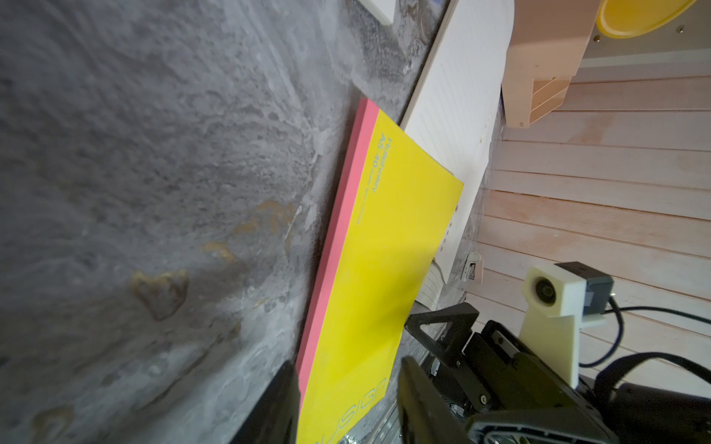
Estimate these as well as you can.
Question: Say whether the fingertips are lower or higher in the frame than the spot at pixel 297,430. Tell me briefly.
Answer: In the frame, the fingertips appear higher than the spot at pixel 297,430.

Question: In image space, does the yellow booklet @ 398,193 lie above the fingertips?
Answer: Yes.

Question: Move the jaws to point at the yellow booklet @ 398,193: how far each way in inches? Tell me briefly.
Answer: I'd say 1.2 inches right and 1.3 inches up.

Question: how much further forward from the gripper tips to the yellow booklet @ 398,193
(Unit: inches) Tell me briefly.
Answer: Close to 3.5 inches.

